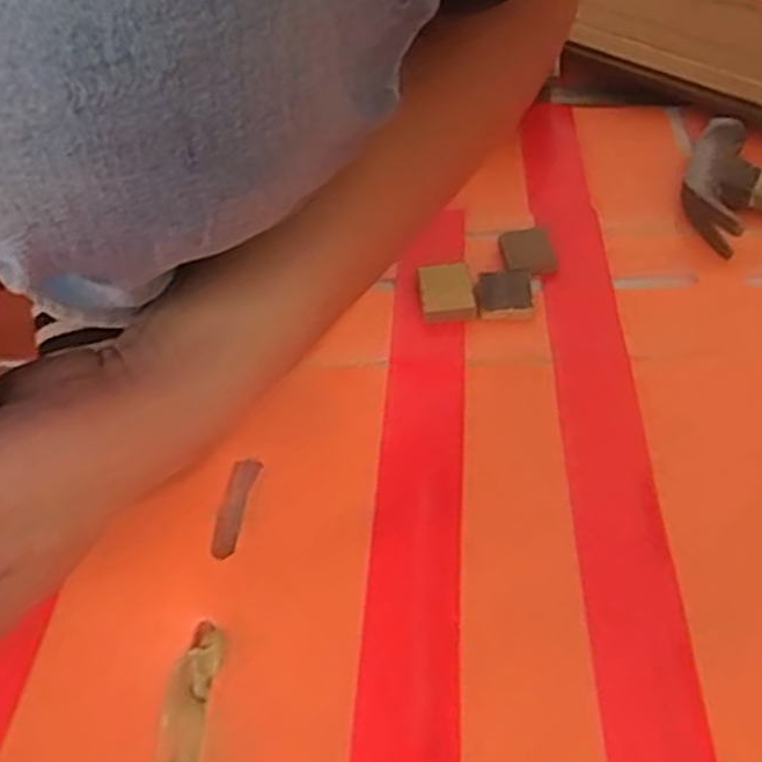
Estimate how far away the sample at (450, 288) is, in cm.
50.9
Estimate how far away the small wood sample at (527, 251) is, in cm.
53.4
